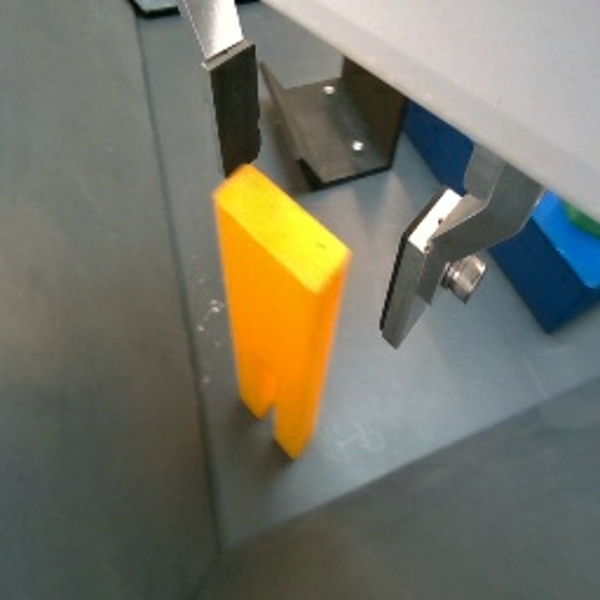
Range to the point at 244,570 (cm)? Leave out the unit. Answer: 20.1
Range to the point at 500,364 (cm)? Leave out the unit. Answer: 28.5
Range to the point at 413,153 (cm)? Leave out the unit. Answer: 38.8
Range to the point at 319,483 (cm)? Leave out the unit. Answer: 24.3
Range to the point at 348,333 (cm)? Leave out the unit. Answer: 29.2
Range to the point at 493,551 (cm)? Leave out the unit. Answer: 17.1
